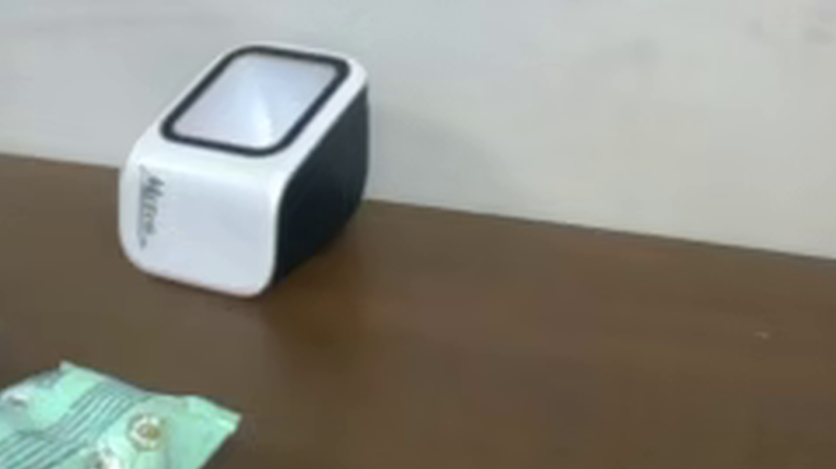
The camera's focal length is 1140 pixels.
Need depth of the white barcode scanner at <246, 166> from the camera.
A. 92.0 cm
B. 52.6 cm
B
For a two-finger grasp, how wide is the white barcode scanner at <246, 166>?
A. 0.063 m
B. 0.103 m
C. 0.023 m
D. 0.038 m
B
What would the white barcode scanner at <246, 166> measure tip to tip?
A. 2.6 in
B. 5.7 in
B
